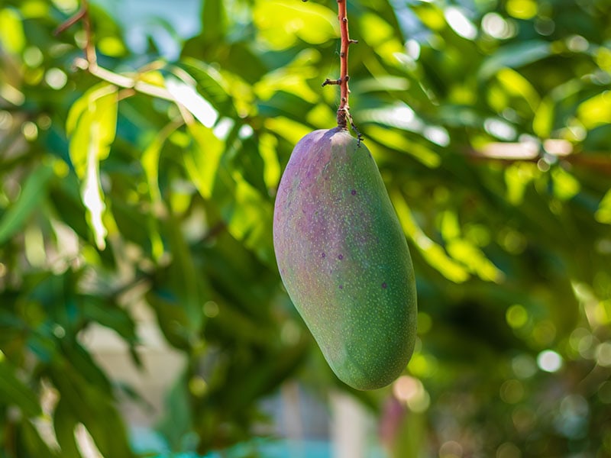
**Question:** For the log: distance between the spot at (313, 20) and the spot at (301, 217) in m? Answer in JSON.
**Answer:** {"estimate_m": 0.533}

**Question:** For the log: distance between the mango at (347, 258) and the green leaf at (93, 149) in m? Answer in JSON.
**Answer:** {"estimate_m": 0.352}

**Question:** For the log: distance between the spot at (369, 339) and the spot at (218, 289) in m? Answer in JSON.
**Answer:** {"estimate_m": 0.678}

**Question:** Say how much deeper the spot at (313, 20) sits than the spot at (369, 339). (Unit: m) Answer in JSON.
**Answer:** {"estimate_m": 0.509}

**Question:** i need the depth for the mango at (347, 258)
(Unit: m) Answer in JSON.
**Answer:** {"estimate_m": 0.671}

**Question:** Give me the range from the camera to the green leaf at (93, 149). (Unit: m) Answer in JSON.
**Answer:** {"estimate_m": 0.959}

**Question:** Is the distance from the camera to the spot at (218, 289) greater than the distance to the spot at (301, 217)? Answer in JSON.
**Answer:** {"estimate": true}

